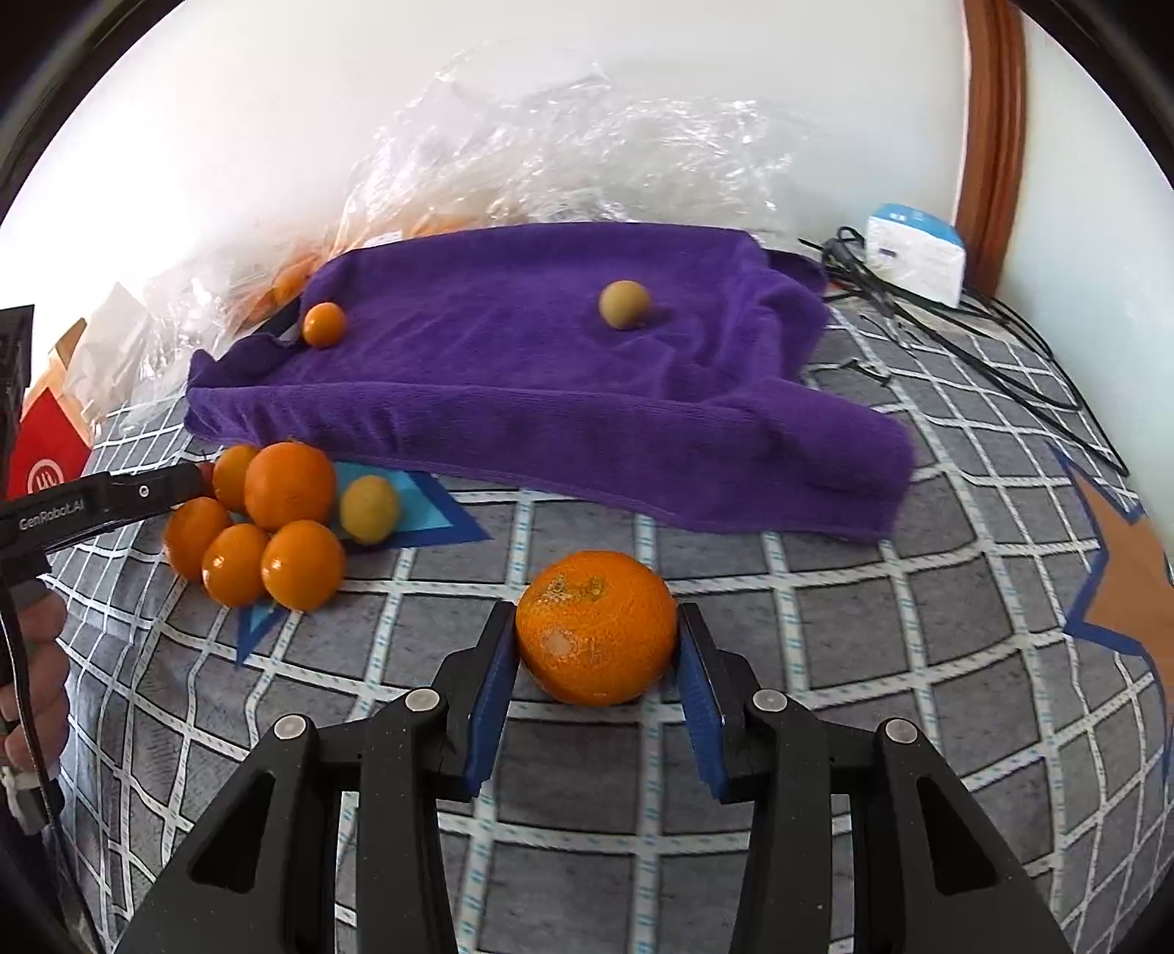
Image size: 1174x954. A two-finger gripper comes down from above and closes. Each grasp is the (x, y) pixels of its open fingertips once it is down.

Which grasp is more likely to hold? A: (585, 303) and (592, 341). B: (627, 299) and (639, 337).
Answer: B

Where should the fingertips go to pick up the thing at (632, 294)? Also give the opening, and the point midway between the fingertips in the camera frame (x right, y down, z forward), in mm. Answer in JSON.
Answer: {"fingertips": [[586, 335], [662, 300]], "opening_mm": 55, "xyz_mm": [16, -98, 227]}

